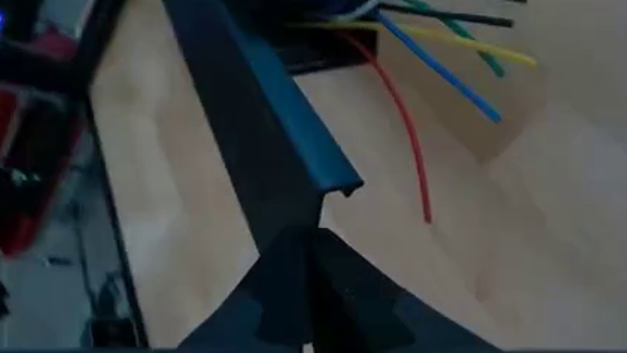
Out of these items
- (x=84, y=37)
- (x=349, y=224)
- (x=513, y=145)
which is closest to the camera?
(x=513, y=145)

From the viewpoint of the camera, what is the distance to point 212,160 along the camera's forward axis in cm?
42.0

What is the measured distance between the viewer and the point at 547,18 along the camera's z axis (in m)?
0.223

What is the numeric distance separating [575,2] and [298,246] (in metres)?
0.188

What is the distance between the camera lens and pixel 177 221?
44.7 centimetres

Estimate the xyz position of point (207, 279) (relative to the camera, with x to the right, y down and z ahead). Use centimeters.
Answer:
(-8.8, 8.4, 39.4)

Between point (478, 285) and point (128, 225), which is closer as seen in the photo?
point (478, 285)

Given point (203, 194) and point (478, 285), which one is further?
point (203, 194)

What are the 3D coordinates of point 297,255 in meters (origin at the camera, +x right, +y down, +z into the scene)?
(-0.003, 0.015, 0.090)

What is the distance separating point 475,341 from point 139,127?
1.747ft

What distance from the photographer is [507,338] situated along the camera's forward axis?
21.4cm

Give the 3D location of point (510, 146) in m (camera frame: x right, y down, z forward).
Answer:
(0.088, -0.014, 0.227)

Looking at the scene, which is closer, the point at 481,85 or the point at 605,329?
the point at 605,329

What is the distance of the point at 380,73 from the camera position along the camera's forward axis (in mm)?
289

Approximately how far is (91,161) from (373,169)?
493 millimetres

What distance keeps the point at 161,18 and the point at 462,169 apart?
42.6cm

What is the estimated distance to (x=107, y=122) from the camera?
0.618 meters

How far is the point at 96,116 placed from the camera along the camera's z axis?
0.657m

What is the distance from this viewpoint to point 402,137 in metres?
0.272

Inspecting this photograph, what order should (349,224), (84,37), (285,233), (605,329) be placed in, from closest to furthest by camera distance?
(285,233) → (605,329) → (349,224) → (84,37)

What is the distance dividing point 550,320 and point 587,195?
5.2 centimetres

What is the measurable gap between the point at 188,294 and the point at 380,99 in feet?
0.798

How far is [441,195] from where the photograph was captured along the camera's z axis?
0.249 metres
